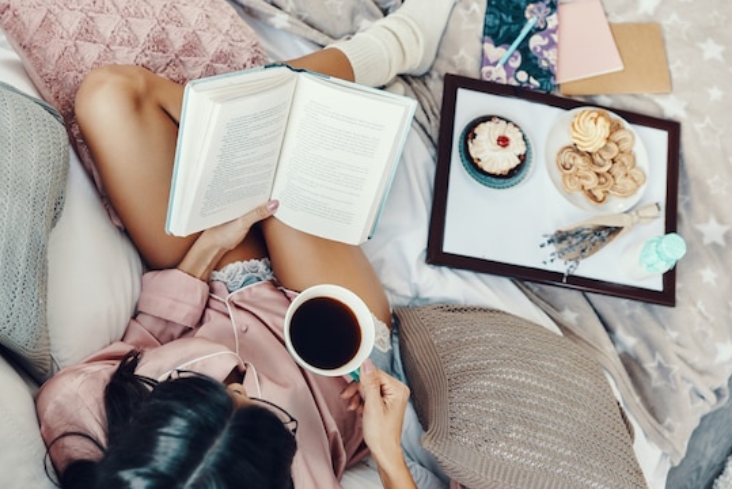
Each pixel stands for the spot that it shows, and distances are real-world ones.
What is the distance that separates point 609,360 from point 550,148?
38 centimetres

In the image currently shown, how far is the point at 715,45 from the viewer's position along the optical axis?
1.30 meters

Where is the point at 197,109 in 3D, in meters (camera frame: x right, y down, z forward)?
(-0.20, -0.16, 0.78)

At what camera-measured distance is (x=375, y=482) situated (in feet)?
3.16

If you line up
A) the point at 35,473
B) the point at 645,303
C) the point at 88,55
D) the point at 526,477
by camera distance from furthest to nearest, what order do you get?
the point at 645,303 → the point at 88,55 → the point at 526,477 → the point at 35,473

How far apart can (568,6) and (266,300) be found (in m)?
0.85

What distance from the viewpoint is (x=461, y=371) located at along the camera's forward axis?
0.91m

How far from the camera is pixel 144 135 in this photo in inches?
36.5

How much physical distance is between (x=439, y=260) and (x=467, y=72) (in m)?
0.41

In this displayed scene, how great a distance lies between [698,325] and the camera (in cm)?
116

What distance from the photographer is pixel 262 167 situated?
0.90 meters

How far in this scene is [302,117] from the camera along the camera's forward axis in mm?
877

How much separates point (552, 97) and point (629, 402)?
0.55 metres

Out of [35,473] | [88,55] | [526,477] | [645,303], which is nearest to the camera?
[35,473]

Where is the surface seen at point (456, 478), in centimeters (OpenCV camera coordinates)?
(12, 31, 87)

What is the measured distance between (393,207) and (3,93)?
0.62 metres

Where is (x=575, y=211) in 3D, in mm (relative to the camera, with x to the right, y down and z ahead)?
(358, -57, 1126)

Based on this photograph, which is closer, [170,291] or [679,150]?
[170,291]

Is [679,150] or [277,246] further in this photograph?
[679,150]

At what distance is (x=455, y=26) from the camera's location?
4.21 feet

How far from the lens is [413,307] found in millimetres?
1070

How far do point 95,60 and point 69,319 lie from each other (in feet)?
1.36

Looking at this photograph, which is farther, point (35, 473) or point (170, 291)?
point (170, 291)
